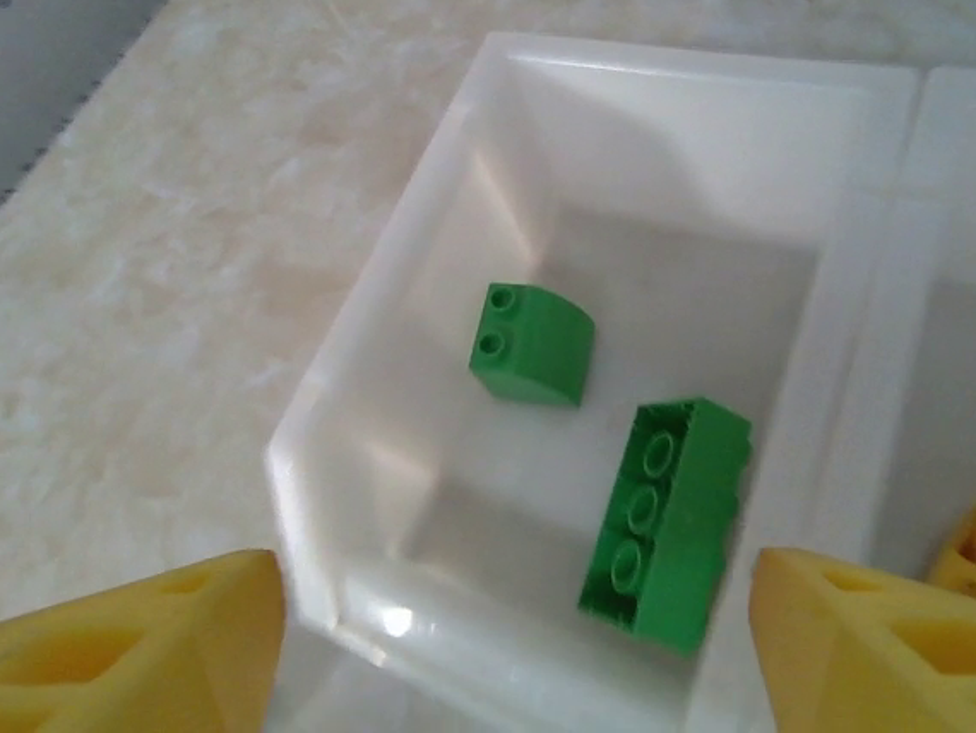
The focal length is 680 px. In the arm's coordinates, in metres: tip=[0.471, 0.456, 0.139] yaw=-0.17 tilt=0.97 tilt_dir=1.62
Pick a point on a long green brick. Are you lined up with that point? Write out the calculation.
Long green brick: at (668, 521)
Where the gripper would land if lowered vertically: (623, 627)
Offset right in the image ≈ 0.015 m
Offset up in the image ≈ 0.025 m
Image right, in the arm's axes = (cos(yaw), sin(yaw)) = (cos(-0.17), sin(-0.17)) = (0.986, -0.169)
Image up, in the arm's axes = (-sin(yaw), cos(yaw)) = (0.169, 0.986)
Move = offset right * image right + offset up * image up = 0.015 * (0.986, -0.169) + 0.025 * (0.169, 0.986) = (0.019, 0.022) m
Goal = tip + move = (0.471, 0.456) + (0.019, 0.022) = (0.490, 0.478) m
Distance to move = sqrt(0.019^2 + 0.022^2) = 0.029 m
Lined up (within 0.02 m)? 0.029 >= 0.02, so no
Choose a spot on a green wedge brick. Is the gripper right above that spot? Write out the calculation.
Green wedge brick: at (533, 345)
Where the gripper would land if lowered vertically: (623, 627)
Offset right in the image ≈ -0.021 m
Offset up in the image ≈ 0.084 m
Image right, in the arm's axes = (cos(yaw), sin(yaw)) = (cos(-0.17), sin(-0.17)) = (0.986, -0.169)
Image up, in the arm's axes = (-sin(yaw), cos(yaw)) = (0.169, 0.986)
Move = offset right * image right + offset up * image up = -0.021 * (0.986, -0.169) + 0.084 * (0.169, 0.986) = (-0.007, 0.086) m
Goal = tip + move = (0.471, 0.456) + (-0.007, 0.086) = (0.464, 0.542) m
Distance to move = sqrt((-0.007)^2 + 0.086^2) = 0.086 m
Lined up (within 0.02 m)? 0.086 >= 0.02, so no
